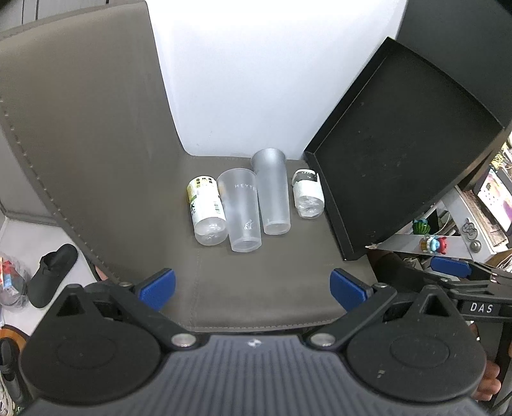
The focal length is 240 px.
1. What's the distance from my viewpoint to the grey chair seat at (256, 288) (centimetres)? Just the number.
41.4
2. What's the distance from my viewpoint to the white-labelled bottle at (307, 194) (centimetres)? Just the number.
52.2
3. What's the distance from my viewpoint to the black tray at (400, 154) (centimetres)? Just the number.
41.4
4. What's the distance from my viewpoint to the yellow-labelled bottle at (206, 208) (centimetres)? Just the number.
43.4
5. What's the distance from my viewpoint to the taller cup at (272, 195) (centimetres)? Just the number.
50.0
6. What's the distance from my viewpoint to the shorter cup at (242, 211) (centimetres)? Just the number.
45.3
